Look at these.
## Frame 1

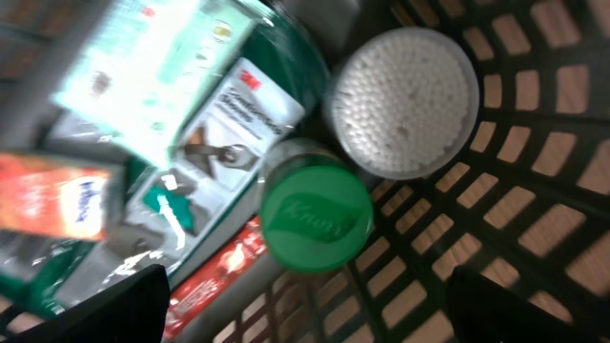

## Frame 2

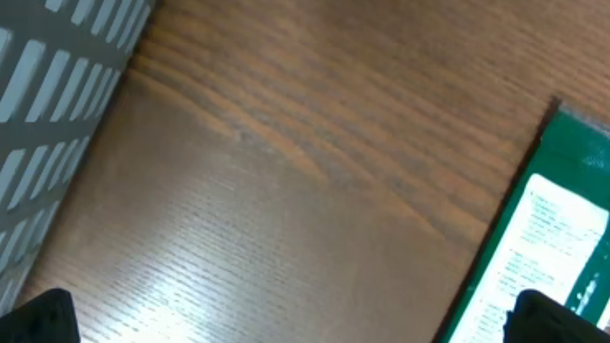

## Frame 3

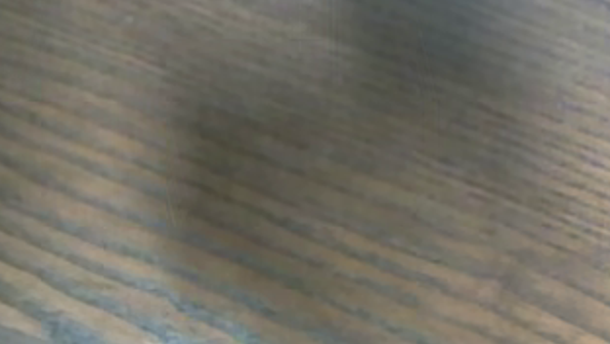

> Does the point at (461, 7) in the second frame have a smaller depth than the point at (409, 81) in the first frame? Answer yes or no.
no
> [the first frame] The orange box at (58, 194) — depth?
19.5 cm
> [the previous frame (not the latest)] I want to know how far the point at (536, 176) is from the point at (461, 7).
11.1 cm
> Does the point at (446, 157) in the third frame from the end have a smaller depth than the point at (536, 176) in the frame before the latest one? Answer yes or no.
yes
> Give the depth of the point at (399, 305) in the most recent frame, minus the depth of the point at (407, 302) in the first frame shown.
7.6 cm
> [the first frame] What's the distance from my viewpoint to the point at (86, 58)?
19.0 cm
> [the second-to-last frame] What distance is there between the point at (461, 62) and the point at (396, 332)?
16.8 cm
